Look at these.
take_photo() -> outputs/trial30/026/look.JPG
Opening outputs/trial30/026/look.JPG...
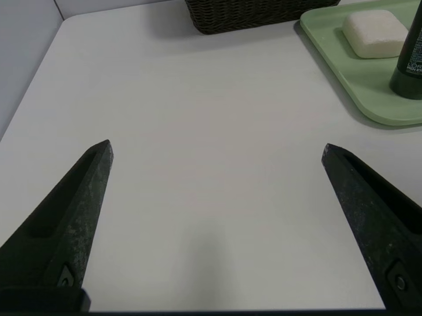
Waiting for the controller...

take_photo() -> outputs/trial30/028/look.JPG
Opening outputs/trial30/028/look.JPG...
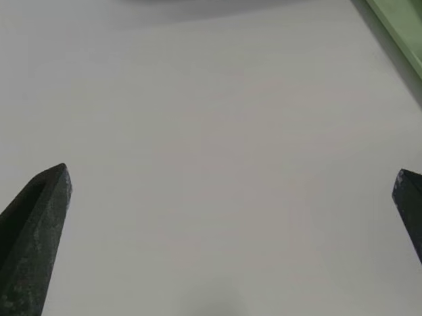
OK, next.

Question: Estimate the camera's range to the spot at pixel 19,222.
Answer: The distance between the lens and the spot at pixel 19,222 is 9.4cm.

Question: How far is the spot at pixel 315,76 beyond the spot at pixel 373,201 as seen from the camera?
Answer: The extra depth of the spot at pixel 315,76 over the spot at pixel 373,201 is 9.1cm.

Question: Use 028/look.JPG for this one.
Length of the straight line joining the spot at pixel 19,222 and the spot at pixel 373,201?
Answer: The distance of the spot at pixel 19,222 from the spot at pixel 373,201 is about 22.5cm.

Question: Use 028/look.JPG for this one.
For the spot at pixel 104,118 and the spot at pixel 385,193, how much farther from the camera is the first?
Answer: The depth gap between the spot at pixel 385,193 and the farther spot at pixel 104,118 is 7.8cm.

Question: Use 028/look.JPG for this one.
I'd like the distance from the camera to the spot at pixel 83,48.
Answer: From the lens, the spot at pixel 83,48 is about 42.5cm away.

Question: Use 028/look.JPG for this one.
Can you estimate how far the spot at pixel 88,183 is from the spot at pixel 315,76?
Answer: In the real scene, the spot at pixel 315,76 and the spot at pixel 88,183 are separated by 19.7cm, point to point.

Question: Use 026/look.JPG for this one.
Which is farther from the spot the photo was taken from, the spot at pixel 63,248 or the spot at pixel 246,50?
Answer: When the spot at pixel 63,248 and the spot at pixel 246,50 are compared by camera distance, the farther is the spot at pixel 246,50.

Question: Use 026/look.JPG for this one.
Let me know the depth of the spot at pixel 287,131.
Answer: The z-distance from the camera to the spot at pixel 287,131 is 30.9cm.

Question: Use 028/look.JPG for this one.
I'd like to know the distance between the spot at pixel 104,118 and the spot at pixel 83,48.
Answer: The distance of the spot at pixel 104,118 from the spot at pixel 83,48 is about 11.2cm.

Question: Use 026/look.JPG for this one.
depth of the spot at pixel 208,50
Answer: The spot at pixel 208,50 has a depth from the camera of 43.3cm.

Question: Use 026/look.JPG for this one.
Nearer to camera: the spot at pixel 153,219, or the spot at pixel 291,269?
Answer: The spot at pixel 153,219 and the spot at pixel 291,269 differ in depth, and the closer of them is the spot at pixel 291,269.

